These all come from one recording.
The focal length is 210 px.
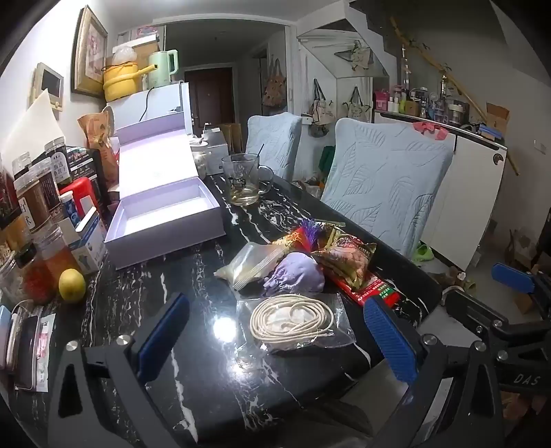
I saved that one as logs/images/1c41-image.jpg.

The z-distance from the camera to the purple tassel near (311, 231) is 12.8in.
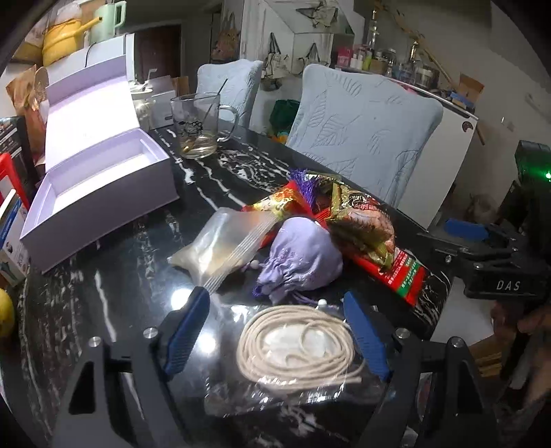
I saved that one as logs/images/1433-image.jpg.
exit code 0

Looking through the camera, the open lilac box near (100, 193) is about 6.6in away.
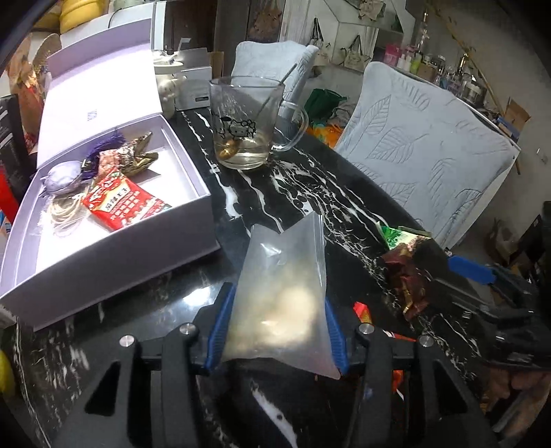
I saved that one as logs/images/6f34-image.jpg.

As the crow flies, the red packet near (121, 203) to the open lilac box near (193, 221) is 4.0in.
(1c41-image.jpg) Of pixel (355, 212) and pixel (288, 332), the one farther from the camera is pixel (355, 212).
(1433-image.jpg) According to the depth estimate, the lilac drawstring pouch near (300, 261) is 6.0in from the camera.
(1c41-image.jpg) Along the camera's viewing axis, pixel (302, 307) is 8.6in out.
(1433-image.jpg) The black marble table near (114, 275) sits 6.3in from the camera.
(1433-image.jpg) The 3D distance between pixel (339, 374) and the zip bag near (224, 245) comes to 4.7in.
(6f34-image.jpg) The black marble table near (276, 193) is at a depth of 9.2in.
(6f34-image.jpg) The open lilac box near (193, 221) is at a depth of 5.5in.
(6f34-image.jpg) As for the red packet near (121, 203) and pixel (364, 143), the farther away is pixel (364, 143).
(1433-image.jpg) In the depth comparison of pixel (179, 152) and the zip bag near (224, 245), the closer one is the zip bag near (224, 245).
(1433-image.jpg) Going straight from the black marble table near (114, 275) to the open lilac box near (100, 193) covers 3.5in.
